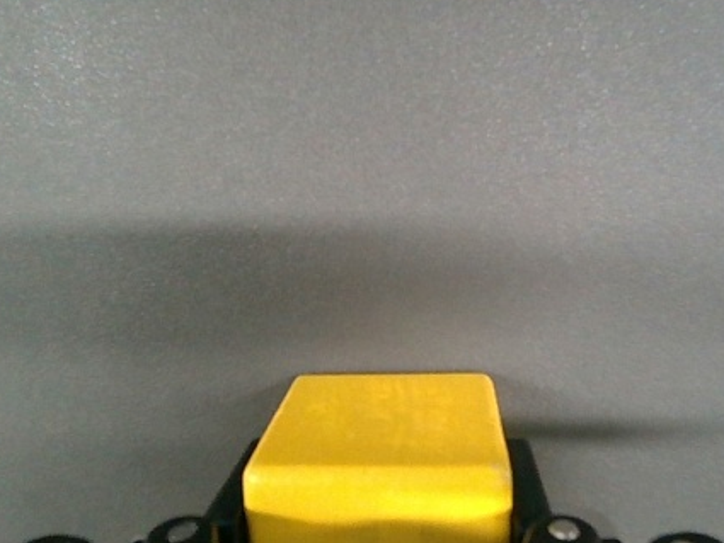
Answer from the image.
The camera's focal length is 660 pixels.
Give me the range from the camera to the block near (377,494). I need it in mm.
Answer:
113mm
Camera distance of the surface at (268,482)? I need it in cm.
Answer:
12cm
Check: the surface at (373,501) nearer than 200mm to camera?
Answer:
yes
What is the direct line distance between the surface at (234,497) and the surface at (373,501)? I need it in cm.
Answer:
3cm
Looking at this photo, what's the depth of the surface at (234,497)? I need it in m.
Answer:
0.13m
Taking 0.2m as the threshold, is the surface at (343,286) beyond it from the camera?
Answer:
no
